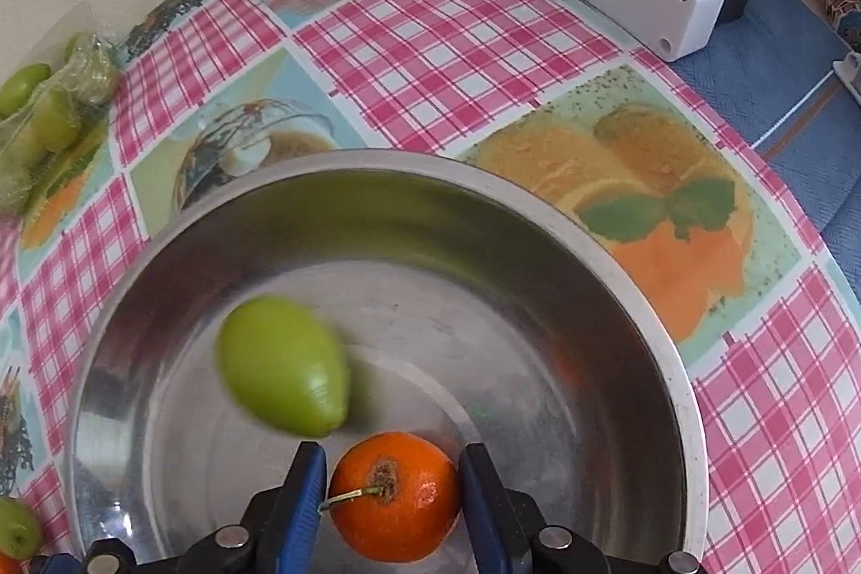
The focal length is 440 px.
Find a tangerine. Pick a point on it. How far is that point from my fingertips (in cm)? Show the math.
Where the fingertips would meet: pixel (389, 459), depth ≈ 12.9 cm
Tangerine: pixel (394, 495), depth ≈ 10.4 cm
Ahead = object depth − fingertip depth = 10.4 − 12.9 = -2.5 cm
Right of the fingertips ≈ 0.1 cm
Down from the fingertips ≈ 0.2 cm
Total distance = √(ahead² + right² + down²) = √((-2.5)² + 0.1² + 0.2²) = 2.5 cm
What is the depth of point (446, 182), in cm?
12.7
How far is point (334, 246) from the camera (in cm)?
16.2
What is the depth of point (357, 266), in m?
0.16
